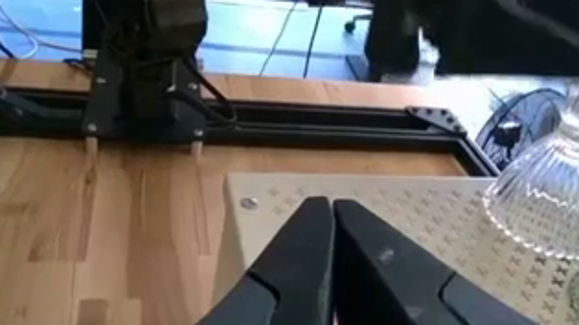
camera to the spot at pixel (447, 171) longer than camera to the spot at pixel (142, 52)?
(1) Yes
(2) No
1

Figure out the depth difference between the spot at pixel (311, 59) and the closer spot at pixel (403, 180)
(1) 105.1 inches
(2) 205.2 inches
1

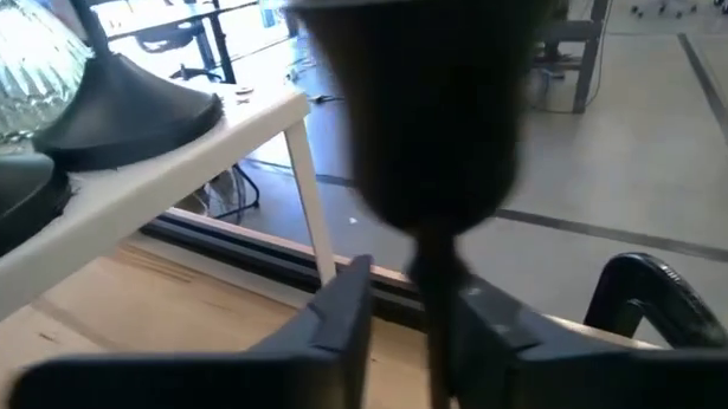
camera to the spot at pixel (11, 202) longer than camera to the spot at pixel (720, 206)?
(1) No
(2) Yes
1

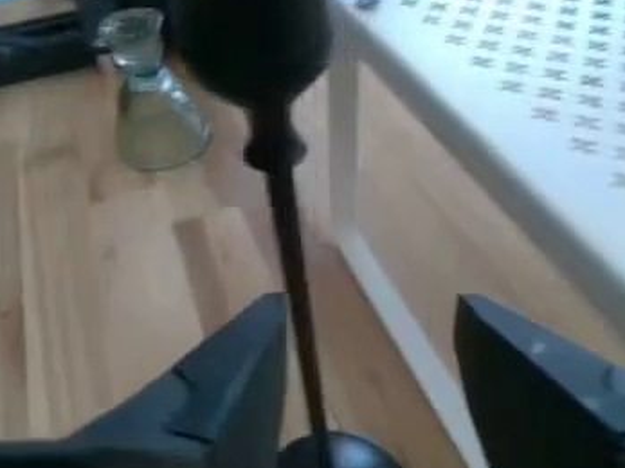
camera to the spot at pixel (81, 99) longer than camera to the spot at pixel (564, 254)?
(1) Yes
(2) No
1

